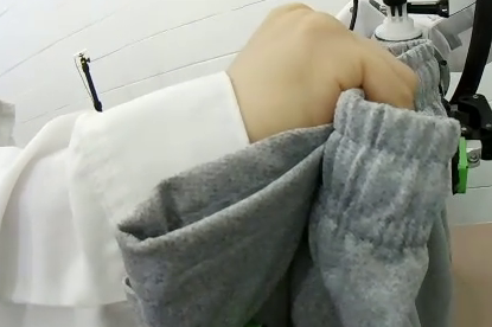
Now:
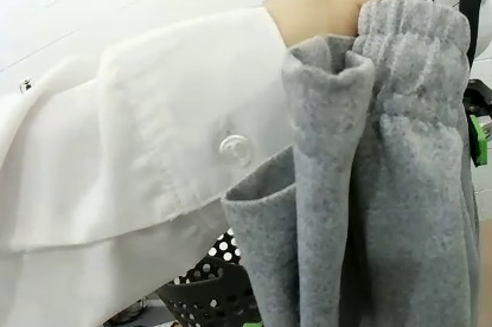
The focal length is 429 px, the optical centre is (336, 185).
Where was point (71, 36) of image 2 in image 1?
[125, 11]
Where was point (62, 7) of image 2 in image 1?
out of view
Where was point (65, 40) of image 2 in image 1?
[119, 15]
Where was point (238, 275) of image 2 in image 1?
hidden
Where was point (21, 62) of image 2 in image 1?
[75, 35]
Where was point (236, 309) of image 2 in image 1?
hidden
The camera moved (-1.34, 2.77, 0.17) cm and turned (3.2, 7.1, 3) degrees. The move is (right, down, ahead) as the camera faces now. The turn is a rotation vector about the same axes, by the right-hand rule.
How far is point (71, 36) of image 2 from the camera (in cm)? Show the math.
Match in image 1: (125, 11)
Lens distortion: too large to triangulate
Estimated depth ≈ 170.4 cm
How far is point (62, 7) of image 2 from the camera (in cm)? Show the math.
Match in image 1: out of view, so can't triangulate
Estimated depth ≈ 164.3 cm
